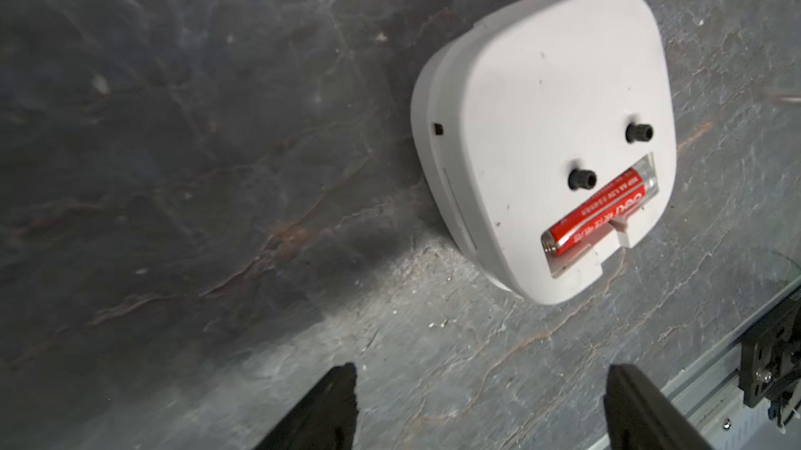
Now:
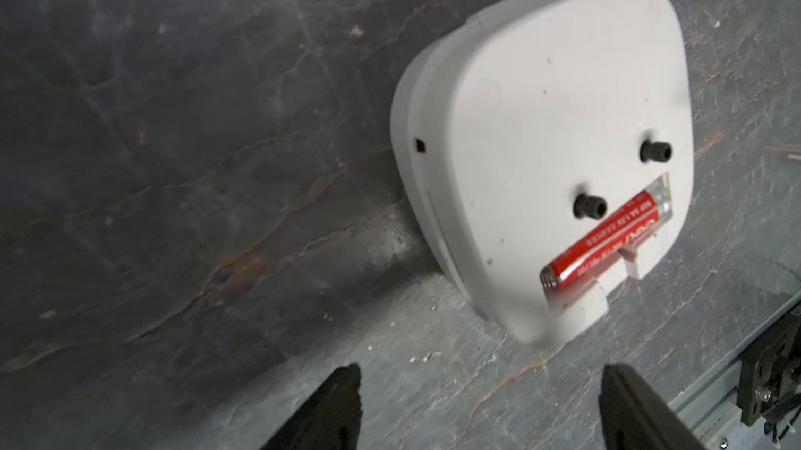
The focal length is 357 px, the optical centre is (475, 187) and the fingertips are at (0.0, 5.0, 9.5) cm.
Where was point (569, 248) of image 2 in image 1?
[566, 216]
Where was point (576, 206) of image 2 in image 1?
[570, 179]
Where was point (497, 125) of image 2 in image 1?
[502, 109]
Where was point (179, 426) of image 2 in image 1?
[239, 372]
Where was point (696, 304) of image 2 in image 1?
[693, 285]
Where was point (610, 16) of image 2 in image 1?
[594, 17]
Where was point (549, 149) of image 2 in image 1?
[546, 131]
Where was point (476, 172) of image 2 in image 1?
[485, 150]
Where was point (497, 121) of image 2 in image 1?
[502, 106]
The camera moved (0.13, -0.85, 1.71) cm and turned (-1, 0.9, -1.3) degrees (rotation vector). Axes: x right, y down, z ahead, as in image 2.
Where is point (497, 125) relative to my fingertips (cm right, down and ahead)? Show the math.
In image 1: (502, 109)
Lens distortion: small, but non-square pixels can throw off triangulation
Estimated depth: about 8.9 cm
Right of the camera = (x - centre x) * depth / focal length = (497 - 475) * 8.9 / 357 = 0.5 cm
Down from the camera = (y - centre y) * depth / focal length = (125 - 187) * 8.9 / 357 = -1.5 cm
Offset = (right, down, depth) - fingertips = (0.5, -1.5, 8.9) - (0.0, 5.0, 9.5) = (0.5, -6.5, -0.6) cm
If I closed now, would that point be between the fingertips? no
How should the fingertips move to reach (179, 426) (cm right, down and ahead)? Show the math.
In image 1: (239, 372)
Lens distortion: small
Without the rotation = (239, 372) rotated by (1, -0.9, 1.3) degrees = (229, 361)
Shift in y = 361 - 426 = -65 px
Pixels from centre = 361 - 187 = 174 px
Depth = (focal length * move down - pixels from centre * move ahead) / shift = (357 * (-0.85) - 174 * 1.71) / (-65) = (-303.45 - 297.54) / (-65) = -600.99 / (-65) = 9.2 cm
Right of the camera: about -7.7 cm
Down from the camera: about 5.8 cm
Offset = (right, down, depth) - fingertips = (-7.7, 5.8, 9.2) - (0.0, 5.0, 9.5) = (-7.7, 0.8, -0.3) cm
If I closed now, would that point be between the fingertips? no
